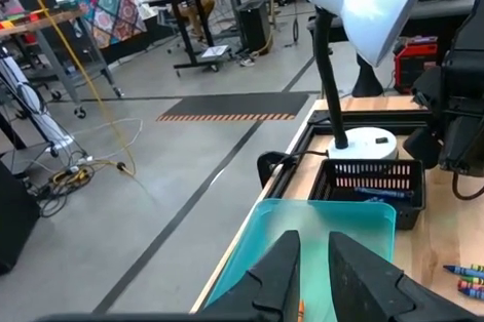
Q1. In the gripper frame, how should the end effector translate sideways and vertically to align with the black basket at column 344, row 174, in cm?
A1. 8.6 centimeters to the right and 11.0 centimeters down

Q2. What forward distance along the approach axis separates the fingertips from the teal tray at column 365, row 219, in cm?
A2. 30.3 centimeters

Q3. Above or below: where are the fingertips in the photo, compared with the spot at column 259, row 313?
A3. Above

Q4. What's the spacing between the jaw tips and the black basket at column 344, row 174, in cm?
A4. 44.5 centimeters

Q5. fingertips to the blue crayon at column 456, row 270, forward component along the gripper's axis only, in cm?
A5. 23.9 centimeters

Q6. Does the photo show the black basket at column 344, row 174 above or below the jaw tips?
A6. Above

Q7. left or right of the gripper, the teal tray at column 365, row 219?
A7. Right

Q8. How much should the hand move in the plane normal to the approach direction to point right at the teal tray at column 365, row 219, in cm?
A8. 9.5 centimeters to the right and 13.5 centimeters down

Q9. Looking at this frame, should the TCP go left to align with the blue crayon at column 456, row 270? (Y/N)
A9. N

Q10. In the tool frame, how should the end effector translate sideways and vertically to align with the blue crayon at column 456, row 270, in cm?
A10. 19.3 centimeters to the right and 17.0 centimeters down

